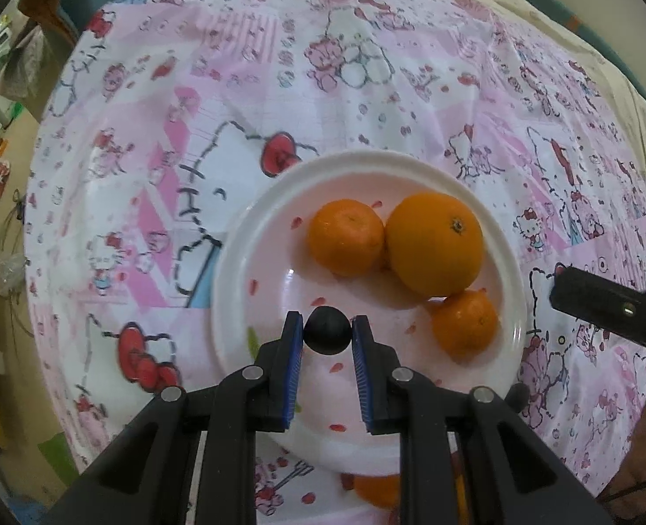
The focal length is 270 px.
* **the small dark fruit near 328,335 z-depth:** 11.7 cm
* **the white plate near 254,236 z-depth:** 14.7 cm
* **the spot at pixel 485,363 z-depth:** 15.0 cm
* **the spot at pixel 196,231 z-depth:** 14.9 cm
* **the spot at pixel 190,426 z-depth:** 6.4 cm
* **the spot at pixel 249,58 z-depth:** 19.5 cm
